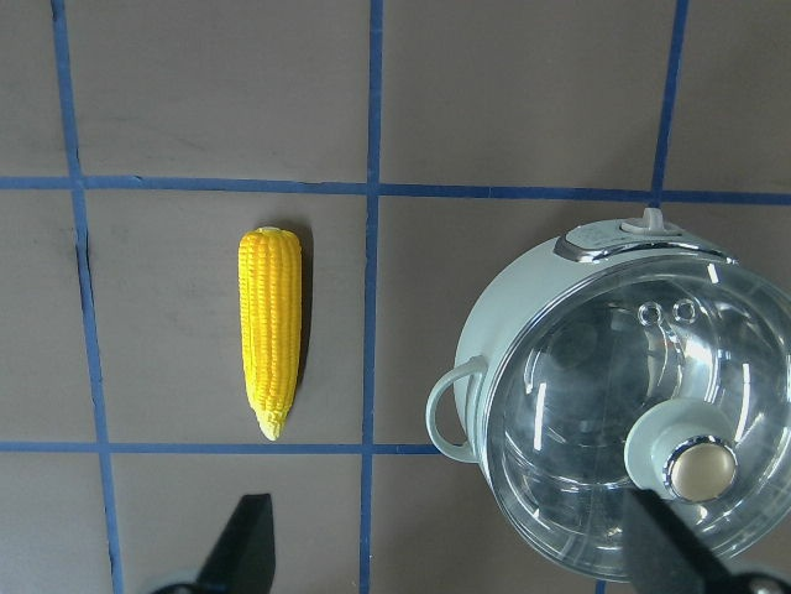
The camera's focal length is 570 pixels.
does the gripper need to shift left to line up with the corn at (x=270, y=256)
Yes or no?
Yes
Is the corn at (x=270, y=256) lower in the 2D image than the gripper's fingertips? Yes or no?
No
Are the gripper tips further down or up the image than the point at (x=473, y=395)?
Down
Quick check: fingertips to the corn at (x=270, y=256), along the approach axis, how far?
Around 11 in
